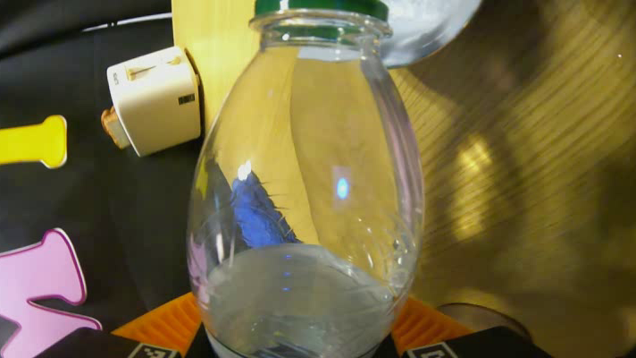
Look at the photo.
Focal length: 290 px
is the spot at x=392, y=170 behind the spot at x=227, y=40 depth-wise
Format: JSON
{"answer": false}
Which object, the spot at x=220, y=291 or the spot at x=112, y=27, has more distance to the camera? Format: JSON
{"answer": "spot at x=112, y=27"}
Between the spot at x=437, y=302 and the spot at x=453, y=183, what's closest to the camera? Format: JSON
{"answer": "spot at x=453, y=183"}
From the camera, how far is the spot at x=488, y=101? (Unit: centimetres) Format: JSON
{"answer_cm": 11.2}
